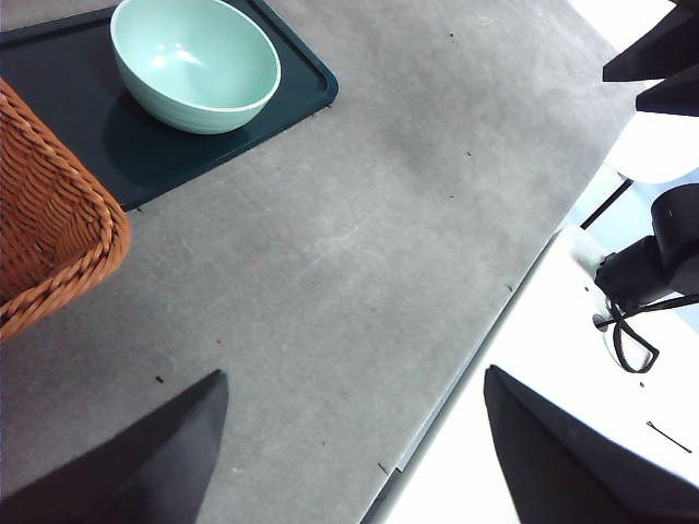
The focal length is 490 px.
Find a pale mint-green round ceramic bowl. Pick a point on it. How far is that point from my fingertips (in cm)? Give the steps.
Where the fingertips would meet: at (361, 381), depth: about 12.3 cm
Pale mint-green round ceramic bowl: at (200, 66), depth: about 42.0 cm
Ahead = object depth - fingertip depth = 42.0 - 12.3 = 29.7 cm
Right of the fingertips: about -13.4 cm
Down from the fingertips: about -19.6 cm
Distance = sqrt(ahead^2 + right^2 + down^2) = sqrt(29.7^2 + (-13.4)^2 + (-19.6)^2) = 38.0 cm
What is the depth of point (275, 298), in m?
0.365
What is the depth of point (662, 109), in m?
0.238
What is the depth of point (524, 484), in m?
0.099
